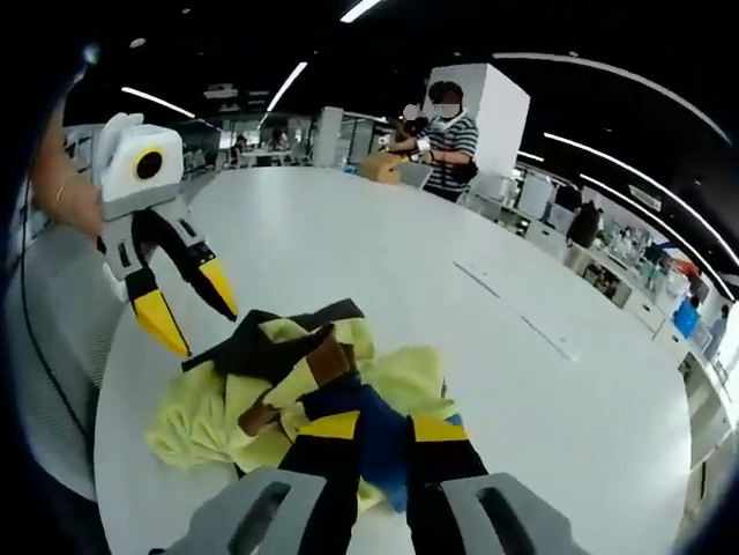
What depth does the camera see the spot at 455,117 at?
From where the picture was taken, the spot at 455,117 is about 115.1 cm away.
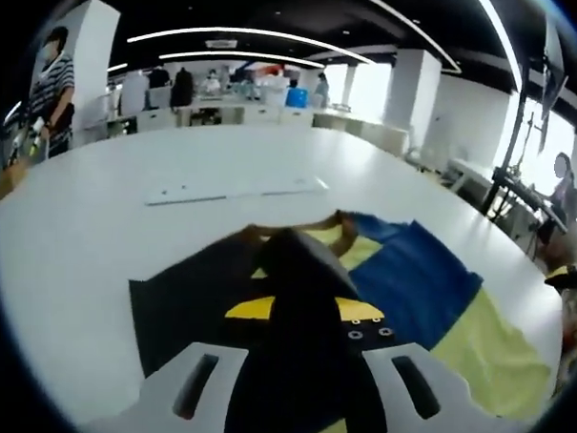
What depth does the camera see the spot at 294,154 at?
From where the picture was taken, the spot at 294,154 is about 47.8 cm away.
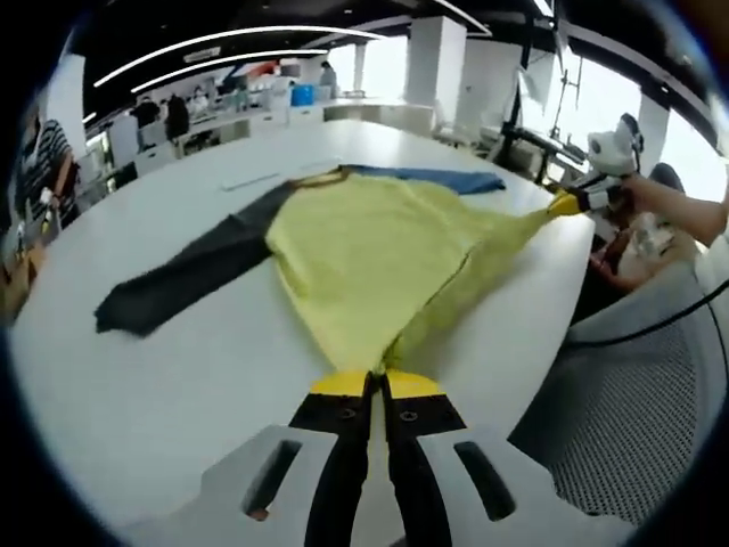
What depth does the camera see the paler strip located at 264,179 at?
From where the picture was taken, the paler strip located at 264,179 is about 44.4 cm away.
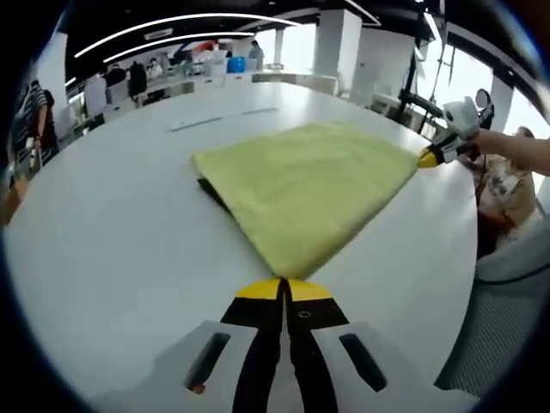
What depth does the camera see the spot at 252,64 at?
From where the picture was taken, the spot at 252,64 is about 256.2 cm away.
